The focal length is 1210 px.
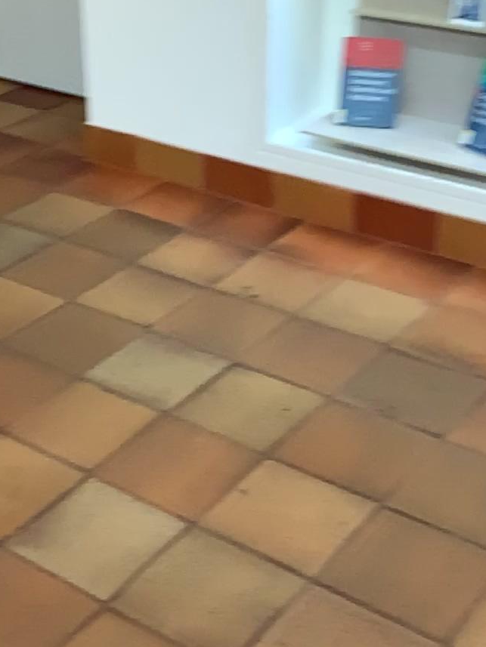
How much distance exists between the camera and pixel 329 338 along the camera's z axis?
2871 mm

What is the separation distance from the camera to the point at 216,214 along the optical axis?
342 centimetres

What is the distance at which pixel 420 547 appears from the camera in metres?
2.24

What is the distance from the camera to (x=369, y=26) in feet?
11.1

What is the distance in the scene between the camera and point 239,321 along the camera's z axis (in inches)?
115

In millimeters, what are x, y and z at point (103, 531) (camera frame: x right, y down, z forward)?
(-257, 379, 2246)

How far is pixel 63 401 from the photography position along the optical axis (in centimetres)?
262

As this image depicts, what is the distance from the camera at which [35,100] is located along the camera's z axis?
4.23 m

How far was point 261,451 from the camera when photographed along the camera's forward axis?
8.13ft

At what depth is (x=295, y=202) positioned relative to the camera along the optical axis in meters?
3.41

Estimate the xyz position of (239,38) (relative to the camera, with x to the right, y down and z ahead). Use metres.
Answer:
(-0.01, -0.80, 3.36)
